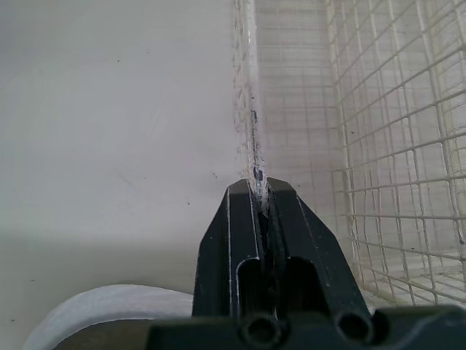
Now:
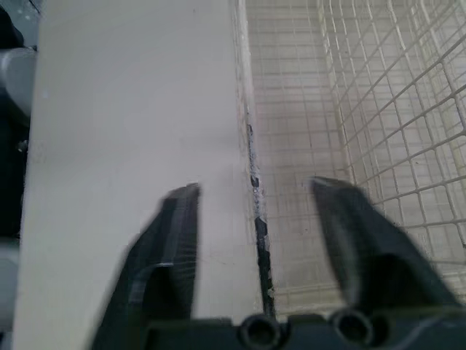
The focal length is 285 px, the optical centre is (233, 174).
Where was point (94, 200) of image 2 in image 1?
[3, 95]
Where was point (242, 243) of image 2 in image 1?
[150, 170]
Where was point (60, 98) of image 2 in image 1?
out of view
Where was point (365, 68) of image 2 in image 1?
[325, 18]
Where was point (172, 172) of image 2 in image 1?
[93, 84]
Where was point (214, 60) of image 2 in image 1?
out of view
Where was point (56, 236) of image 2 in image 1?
out of view
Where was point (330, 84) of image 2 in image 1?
[283, 27]
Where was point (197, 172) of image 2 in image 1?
[119, 89]
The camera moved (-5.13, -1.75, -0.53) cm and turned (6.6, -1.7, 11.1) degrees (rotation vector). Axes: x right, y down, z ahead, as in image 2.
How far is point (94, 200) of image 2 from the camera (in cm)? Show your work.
Match in image 1: (3, 95)
Lens distortion: small
With the camera's turn undone = (3, 95) rotated by (-6.6, 1.7, -11.1) degrees = (13, 173)
Shift in x = 13 − 94 = -81 px
Pixels from centre = 13 − 233 = -220 px
Depth = (focal length × move right − pixels from centre × move ahead) ÷ shift = (285 × (-5.13) − (-220) × (-0.53)) ÷ (-81) = (-1462.05 − 116.6) ÷ (-81) = -1578.65 ÷ (-81) = 19.5 cm
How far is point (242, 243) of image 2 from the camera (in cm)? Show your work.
Match in image 1: (150, 170)
Lens distortion: small
With the camera's turn undone = (150, 170) rotated by (-6.6, 1.7, -11.1) degrees = (162, 218)
Shift in x = 162 − 242 = -80 px
Pixels from centre = 162 − 233 = -71 px
Depth = (focal length × move right − pixels from centre × move ahead) ÷ shift = (285 × (-5.13) − (-71) × (-0.53)) ÷ (-80) = (-1462.05 − 37.63) ÷ (-80) = -1499.68 ÷ (-80) = 18.7 cm
